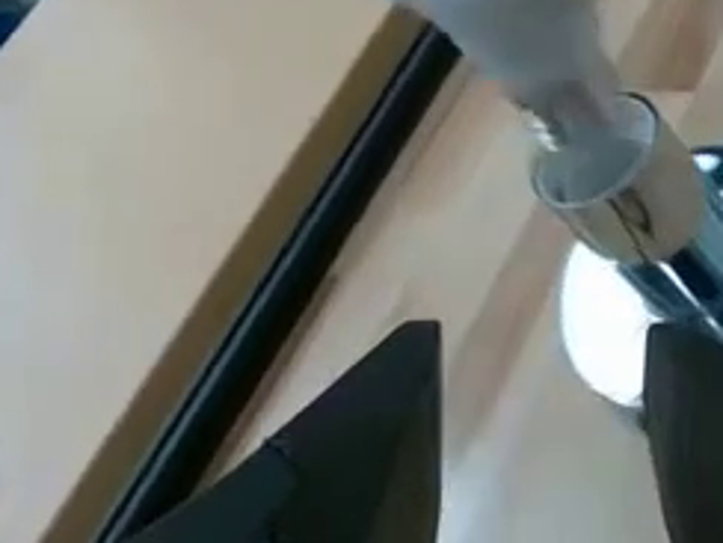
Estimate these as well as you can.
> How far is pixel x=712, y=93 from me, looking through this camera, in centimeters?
Approximately 34.6 centimeters.
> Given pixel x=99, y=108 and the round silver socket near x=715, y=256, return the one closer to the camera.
The round silver socket near x=715, y=256.
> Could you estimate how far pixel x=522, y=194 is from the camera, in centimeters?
Approximately 38.9 centimeters.
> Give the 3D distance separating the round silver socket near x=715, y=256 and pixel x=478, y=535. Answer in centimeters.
Approximately 12.0 centimeters.
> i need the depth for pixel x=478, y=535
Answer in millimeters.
Approximately 316 millimeters.
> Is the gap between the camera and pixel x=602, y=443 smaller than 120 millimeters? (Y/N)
N.
